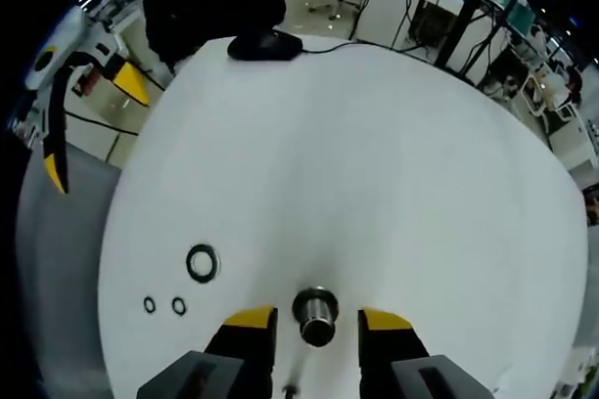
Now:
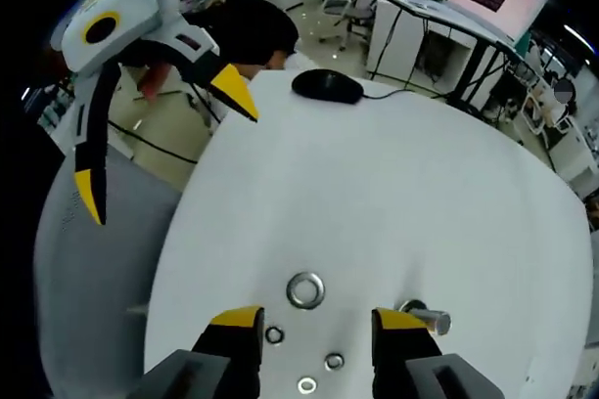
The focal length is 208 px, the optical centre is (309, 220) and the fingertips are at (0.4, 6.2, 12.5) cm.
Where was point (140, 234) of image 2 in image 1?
[91, 214]
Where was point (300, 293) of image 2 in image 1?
[199, 267]
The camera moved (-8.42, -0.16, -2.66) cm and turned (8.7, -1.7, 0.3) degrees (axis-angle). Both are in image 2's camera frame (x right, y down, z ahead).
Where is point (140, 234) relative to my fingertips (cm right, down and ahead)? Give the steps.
Match in image 1: (91, 214)
Lens distortion: too large to triangulate
Depth by eye ≈ 18.8 cm
Right of the camera ≈ -20.2 cm
Down from the camera ≈ 1.6 cm
Offset = (right, down, depth) − fingertips = (-20.2, 1.6, 18.8) − (0.4, 6.2, 12.5) = (-20.6, -4.6, 6.3) cm
Would the fingertips close on that exact spot? no
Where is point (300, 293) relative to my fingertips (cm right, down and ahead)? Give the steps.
Match in image 1: (199, 267)
Lens distortion: too large to triangulate
Depth by eye ≈ 18.4 cm
Right of the camera ≈ -0.8 cm
Down from the camera ≈ 6.8 cm
Offset = (right, down, depth) − fingertips = (-0.8, 6.8, 18.4) − (0.4, 6.2, 12.5) = (-1.2, 0.6, 5.9) cm
Would the fingertips close on that exact spot? no
